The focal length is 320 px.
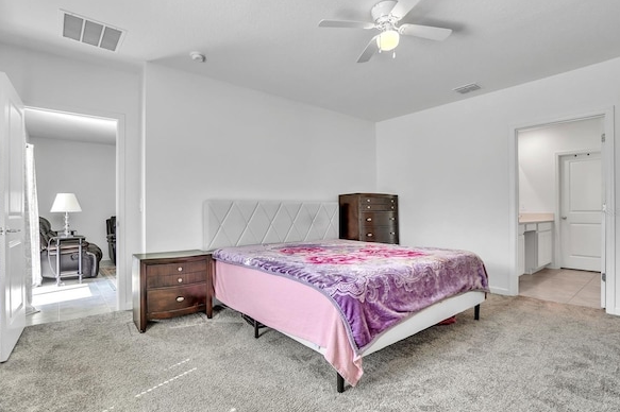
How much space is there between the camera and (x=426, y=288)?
98.7 inches

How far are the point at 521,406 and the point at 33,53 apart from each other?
501 cm

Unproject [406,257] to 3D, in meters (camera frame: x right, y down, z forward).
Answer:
(0.85, 0.46, 2.85)

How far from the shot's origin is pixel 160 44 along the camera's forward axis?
10.2 ft

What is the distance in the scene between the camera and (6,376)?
6.89 feet

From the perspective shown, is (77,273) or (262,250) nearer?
(262,250)

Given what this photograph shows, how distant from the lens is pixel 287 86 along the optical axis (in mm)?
4234

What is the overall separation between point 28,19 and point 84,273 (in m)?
4.13

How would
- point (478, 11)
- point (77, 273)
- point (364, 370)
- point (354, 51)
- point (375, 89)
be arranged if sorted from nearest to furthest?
1. point (364, 370)
2. point (478, 11)
3. point (354, 51)
4. point (375, 89)
5. point (77, 273)

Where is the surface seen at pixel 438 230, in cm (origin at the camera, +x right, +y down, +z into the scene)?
(201, 39, 506)

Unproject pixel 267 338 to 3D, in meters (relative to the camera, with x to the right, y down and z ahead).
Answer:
(-0.37, 1.16, 2.78)

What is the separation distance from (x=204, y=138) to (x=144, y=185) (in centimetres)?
90

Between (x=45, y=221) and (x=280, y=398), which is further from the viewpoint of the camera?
(x=45, y=221)

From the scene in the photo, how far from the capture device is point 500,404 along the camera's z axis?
1844mm

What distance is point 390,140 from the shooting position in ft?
18.8

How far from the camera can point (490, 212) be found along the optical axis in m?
4.49

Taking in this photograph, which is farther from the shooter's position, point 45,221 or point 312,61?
point 45,221

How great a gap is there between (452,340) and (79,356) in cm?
302

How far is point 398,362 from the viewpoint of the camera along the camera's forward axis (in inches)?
92.3

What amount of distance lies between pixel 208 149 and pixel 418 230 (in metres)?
3.51

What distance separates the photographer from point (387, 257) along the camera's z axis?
2861 mm

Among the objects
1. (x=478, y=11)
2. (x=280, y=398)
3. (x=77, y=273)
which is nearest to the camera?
(x=280, y=398)

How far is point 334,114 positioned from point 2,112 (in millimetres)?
4075
